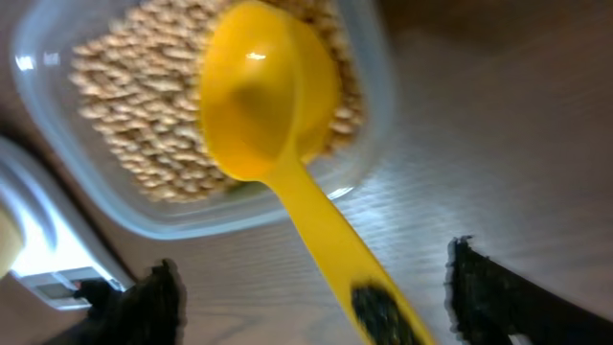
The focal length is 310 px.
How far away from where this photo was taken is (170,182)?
0.547 feet

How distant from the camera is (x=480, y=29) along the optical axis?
0.471 ft

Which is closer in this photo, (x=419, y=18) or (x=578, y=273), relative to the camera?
(x=419, y=18)

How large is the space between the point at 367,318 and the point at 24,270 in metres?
0.421

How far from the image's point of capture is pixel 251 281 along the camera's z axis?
0.272 meters

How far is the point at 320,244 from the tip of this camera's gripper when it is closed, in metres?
0.014

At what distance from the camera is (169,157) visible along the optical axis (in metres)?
0.162

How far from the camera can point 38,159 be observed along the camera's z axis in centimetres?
28.0

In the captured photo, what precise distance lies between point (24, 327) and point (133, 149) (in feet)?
1.732

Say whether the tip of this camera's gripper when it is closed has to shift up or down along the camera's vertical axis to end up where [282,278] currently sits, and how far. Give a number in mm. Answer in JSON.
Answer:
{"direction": "down", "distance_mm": 55}

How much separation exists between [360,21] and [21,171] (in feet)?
1.017

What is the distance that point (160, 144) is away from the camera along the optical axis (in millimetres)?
161

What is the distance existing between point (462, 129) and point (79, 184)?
1.033ft

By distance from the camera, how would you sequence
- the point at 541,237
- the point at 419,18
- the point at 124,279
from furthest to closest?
the point at 124,279, the point at 541,237, the point at 419,18

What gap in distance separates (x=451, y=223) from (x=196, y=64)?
0.171 meters

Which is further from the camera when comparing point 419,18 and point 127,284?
point 127,284

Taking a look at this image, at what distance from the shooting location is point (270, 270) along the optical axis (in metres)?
0.259

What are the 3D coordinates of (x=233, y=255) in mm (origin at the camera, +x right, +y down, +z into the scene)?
(-60, 72, 264)

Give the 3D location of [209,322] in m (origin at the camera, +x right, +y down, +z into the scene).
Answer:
(-0.098, 0.158, 0.323)

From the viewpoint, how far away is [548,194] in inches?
6.57

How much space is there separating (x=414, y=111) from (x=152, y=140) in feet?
0.461

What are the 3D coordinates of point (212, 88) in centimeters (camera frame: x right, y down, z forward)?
(-3.6, -3.3, 12.4)

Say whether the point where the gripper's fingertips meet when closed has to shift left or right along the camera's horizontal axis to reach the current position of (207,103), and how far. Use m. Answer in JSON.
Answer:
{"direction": "left", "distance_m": 0.038}

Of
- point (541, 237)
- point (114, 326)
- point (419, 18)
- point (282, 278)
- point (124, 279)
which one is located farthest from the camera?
point (124, 279)

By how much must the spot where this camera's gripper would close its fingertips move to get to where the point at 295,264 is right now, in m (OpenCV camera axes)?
(-0.006, 0.040, 0.153)

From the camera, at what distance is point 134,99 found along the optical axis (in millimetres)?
156

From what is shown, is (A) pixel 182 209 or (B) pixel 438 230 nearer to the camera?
(A) pixel 182 209
